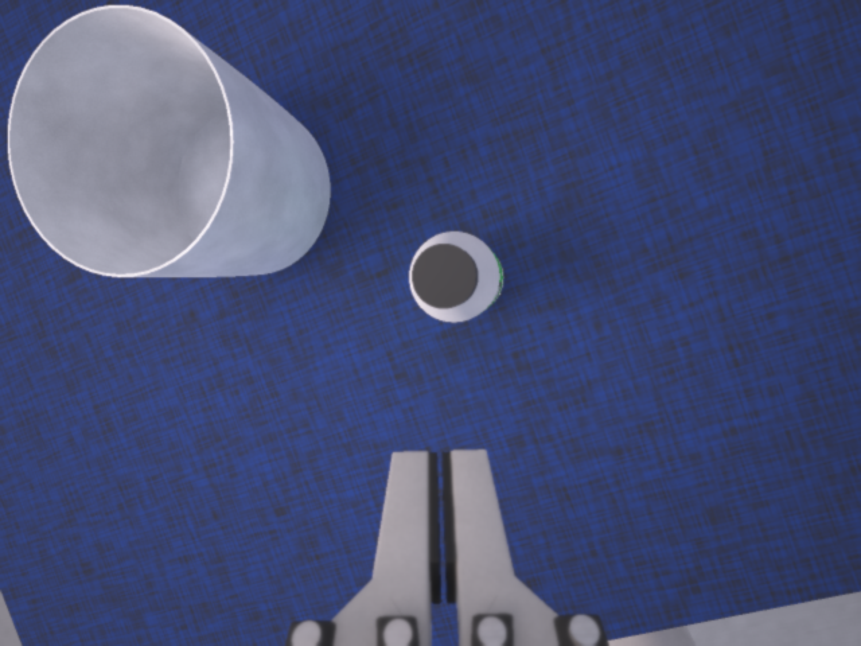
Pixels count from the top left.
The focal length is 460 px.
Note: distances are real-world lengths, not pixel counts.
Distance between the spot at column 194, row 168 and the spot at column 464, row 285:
25.3 centimetres
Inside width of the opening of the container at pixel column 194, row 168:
12.5 centimetres
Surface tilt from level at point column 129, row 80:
89 degrees
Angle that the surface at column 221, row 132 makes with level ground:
0 degrees
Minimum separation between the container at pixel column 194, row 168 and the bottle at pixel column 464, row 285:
8.5 centimetres
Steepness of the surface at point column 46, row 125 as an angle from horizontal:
90 degrees
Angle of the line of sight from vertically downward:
12 degrees
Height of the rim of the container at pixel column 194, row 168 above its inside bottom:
11.5 centimetres
